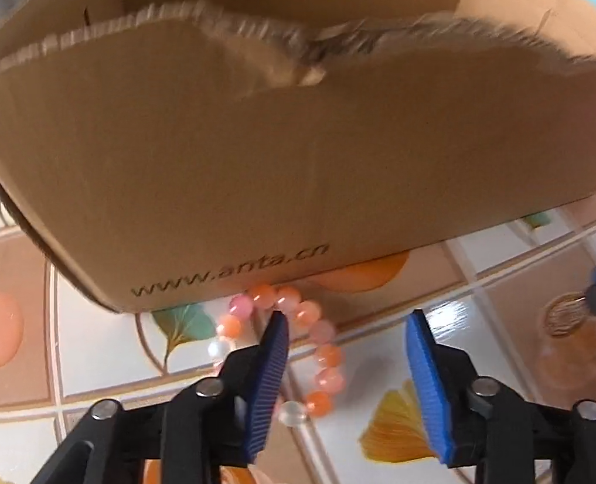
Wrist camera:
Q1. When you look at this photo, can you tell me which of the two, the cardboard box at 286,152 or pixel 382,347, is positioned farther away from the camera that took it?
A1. pixel 382,347

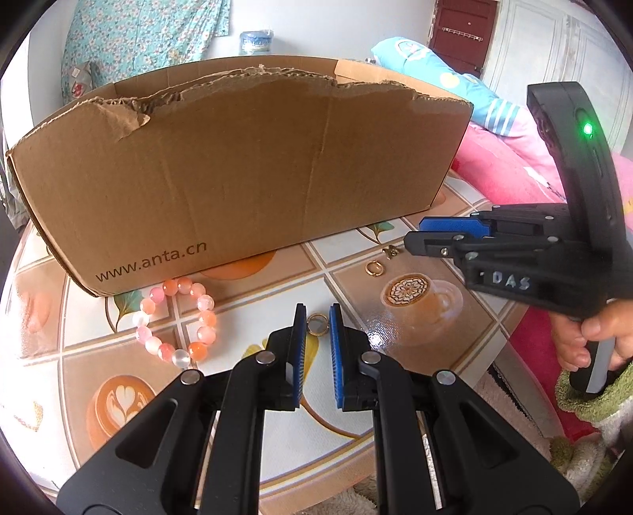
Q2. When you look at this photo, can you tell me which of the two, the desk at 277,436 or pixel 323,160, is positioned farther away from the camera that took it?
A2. pixel 323,160

